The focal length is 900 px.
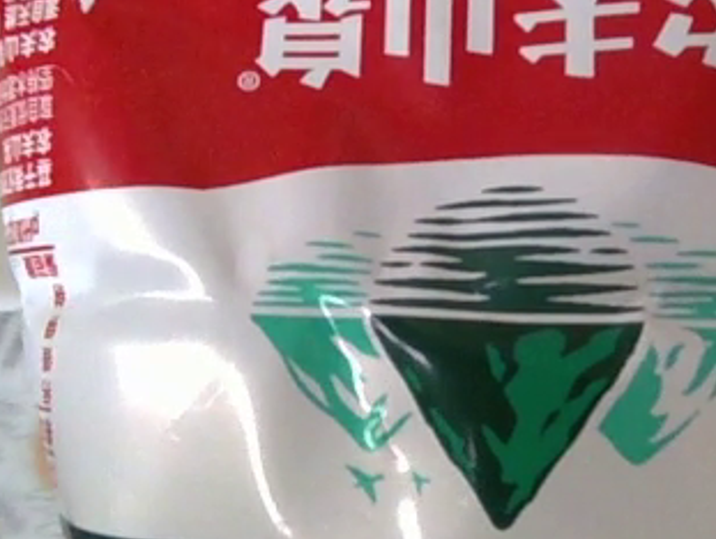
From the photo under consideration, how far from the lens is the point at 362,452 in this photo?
0.203 ft

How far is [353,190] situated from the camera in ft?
0.202

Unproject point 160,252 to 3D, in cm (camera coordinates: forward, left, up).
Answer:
(6.6, 1.4, 0.1)

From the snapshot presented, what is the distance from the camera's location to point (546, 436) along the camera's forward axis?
0.194ft

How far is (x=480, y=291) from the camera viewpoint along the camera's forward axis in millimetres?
60

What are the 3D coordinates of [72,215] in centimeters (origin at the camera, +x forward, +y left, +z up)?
(6.9, 2.1, 0.4)

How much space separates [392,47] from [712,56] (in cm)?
2.2

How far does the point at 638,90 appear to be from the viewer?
58 millimetres

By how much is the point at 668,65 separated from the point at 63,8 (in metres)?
0.045

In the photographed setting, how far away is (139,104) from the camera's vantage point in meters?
0.067

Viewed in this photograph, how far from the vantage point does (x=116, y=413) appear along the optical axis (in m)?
0.068

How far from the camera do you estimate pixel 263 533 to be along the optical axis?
0.064 m

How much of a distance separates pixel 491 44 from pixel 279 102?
15 millimetres

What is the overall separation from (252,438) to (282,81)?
25 millimetres

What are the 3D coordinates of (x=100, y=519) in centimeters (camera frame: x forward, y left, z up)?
(7.0, 1.9, -1.9)

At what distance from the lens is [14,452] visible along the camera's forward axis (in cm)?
39.4

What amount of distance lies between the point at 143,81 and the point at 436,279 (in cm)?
2.6
